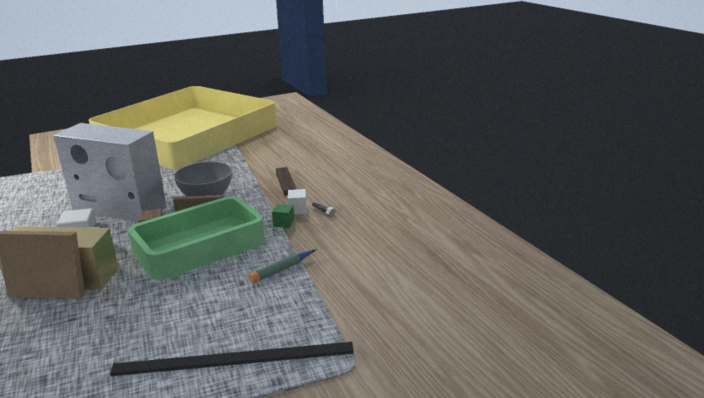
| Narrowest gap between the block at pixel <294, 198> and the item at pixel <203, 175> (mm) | 89 |
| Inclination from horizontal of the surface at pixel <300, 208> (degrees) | 90 |
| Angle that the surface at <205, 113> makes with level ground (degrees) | 1 |
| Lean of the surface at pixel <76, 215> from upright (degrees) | 90 |
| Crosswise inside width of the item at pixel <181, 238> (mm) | 80 |
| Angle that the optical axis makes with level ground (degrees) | 26 |
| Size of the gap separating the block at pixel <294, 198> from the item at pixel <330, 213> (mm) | 8 |
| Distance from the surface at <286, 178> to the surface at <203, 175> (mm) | 129 |
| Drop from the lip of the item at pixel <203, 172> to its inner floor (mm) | 37 |
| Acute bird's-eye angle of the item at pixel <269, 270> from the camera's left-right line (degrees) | 41 |
